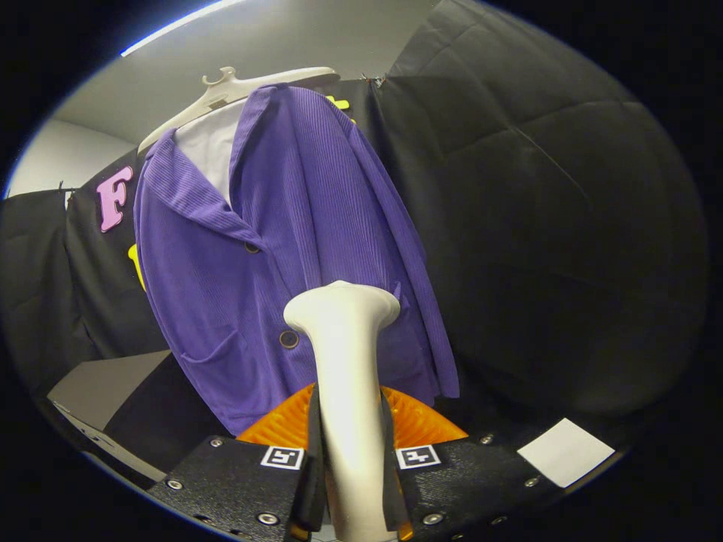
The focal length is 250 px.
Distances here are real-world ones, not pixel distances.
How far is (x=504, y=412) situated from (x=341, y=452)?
93.2 cm

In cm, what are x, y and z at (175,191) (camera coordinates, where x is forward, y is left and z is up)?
(23.4, 23.6, 12.2)

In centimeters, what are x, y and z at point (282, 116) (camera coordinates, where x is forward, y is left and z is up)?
(23.7, 9.4, 22.3)

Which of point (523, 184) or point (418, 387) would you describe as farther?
point (523, 184)

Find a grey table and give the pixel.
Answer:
(102,384)

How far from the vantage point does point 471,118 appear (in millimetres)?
513

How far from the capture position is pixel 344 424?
9.2cm

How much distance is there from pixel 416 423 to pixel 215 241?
0.285 meters

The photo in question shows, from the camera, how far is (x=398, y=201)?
29.0 centimetres

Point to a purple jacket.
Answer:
(305, 248)

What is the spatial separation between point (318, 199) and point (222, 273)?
15.1cm

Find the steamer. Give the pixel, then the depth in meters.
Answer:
[346,354], 0.124 meters

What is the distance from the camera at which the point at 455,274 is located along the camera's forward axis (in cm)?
84.8

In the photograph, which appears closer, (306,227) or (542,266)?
(306,227)

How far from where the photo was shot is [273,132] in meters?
0.241

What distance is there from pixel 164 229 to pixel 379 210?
0.289 m

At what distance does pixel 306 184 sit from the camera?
0.258m

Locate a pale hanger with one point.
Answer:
(230, 86)

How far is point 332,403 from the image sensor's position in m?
0.103

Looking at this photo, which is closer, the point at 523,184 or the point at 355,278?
the point at 355,278

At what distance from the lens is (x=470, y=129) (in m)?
0.537
